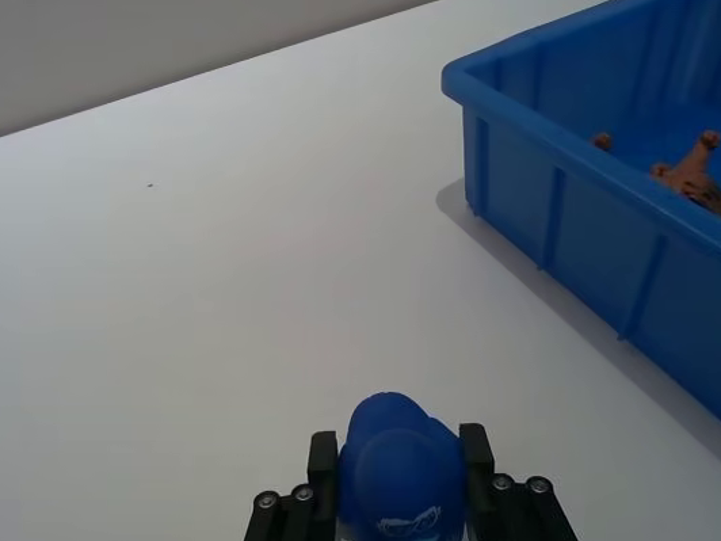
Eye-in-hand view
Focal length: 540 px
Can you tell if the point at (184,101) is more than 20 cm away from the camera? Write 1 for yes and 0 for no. 1
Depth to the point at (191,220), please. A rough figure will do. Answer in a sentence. The point at (191,220) sits about 28 cm away.
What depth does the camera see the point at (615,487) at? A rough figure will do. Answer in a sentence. The camera is 17 cm from the point at (615,487).
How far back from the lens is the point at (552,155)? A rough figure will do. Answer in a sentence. It's roughly 19 cm from the lens.
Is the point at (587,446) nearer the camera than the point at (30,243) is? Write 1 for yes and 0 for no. 1
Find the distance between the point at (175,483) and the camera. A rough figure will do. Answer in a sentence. I'd say 19 cm.
